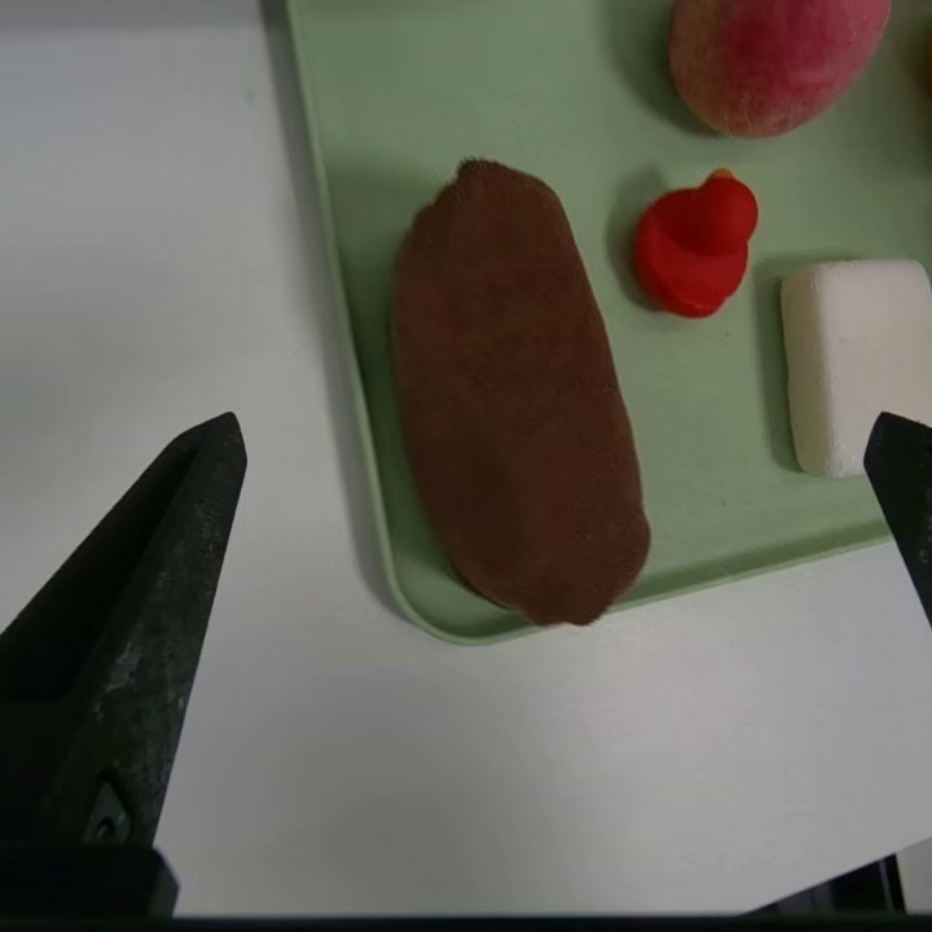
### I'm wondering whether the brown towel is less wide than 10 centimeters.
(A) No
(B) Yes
(B) Yes

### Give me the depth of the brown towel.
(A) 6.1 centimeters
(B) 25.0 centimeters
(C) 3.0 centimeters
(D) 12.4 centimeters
(B) 25.0 centimeters

